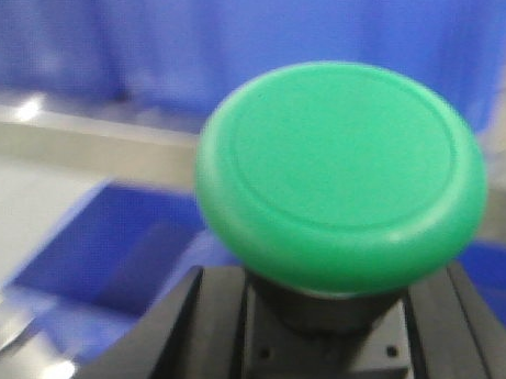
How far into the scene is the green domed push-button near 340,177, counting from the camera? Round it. 3 in
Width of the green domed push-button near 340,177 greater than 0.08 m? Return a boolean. False
